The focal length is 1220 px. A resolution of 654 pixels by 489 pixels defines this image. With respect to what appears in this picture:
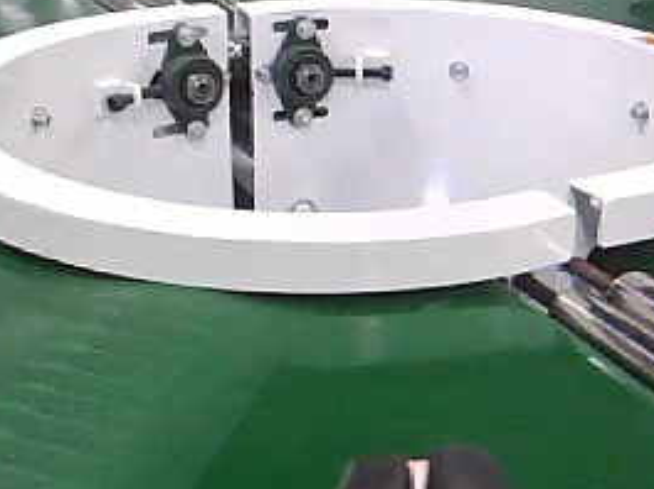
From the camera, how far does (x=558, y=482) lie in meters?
0.520

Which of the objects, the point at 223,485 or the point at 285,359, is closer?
the point at 223,485

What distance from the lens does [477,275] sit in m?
0.682

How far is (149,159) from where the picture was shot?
1.113m

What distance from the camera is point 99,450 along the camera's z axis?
0.542 metres

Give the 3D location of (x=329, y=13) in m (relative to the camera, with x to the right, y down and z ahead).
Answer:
(0.003, -0.222, 1.174)

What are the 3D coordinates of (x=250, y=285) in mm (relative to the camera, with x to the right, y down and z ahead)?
(-41, 22, 671)

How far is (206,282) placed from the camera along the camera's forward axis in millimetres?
675

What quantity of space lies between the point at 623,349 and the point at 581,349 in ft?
0.072

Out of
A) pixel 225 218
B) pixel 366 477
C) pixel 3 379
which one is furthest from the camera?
pixel 225 218

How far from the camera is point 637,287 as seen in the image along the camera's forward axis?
0.695 m

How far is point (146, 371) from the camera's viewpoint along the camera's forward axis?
1.980 feet

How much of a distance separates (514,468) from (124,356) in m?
0.205

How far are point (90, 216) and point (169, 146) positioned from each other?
1.484ft

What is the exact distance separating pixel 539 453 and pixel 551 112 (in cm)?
63.8

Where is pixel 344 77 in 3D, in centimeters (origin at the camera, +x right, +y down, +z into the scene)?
(1.7, -16.2, 118.1)

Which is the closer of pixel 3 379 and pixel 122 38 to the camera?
pixel 3 379

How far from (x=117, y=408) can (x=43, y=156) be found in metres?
0.467

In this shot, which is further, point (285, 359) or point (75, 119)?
point (75, 119)

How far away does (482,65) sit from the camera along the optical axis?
116.4 centimetres

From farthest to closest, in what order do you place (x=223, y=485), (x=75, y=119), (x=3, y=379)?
1. (x=75, y=119)
2. (x=3, y=379)
3. (x=223, y=485)

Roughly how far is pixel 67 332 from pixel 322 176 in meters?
0.603

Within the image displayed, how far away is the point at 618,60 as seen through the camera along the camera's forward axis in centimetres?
107.9
